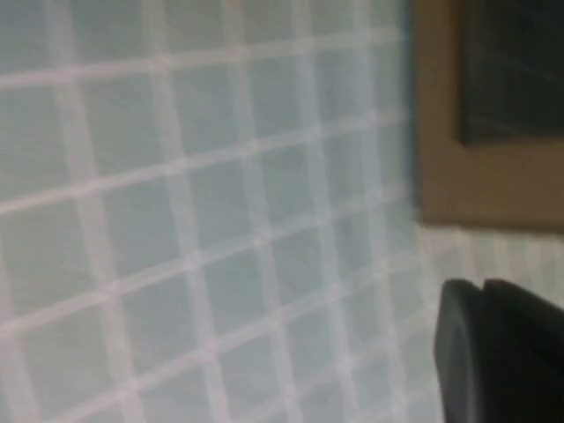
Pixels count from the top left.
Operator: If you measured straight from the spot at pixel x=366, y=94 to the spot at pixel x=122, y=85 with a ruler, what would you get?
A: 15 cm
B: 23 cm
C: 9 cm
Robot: A
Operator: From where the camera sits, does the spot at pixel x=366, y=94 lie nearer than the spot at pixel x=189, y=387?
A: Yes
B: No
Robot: B
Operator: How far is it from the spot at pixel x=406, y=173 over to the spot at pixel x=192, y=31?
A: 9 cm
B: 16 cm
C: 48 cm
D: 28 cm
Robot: B
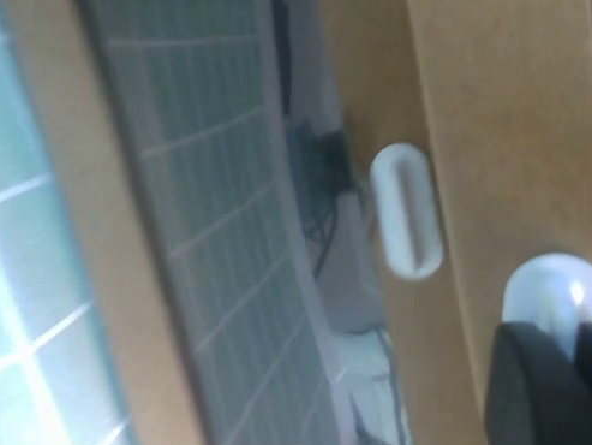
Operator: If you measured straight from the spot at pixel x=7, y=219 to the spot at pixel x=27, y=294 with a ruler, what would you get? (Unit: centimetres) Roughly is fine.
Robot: 3 cm
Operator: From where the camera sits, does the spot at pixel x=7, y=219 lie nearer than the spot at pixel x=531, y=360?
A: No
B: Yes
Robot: A
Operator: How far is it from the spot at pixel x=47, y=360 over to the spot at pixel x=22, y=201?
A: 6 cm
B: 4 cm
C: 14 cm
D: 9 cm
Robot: A
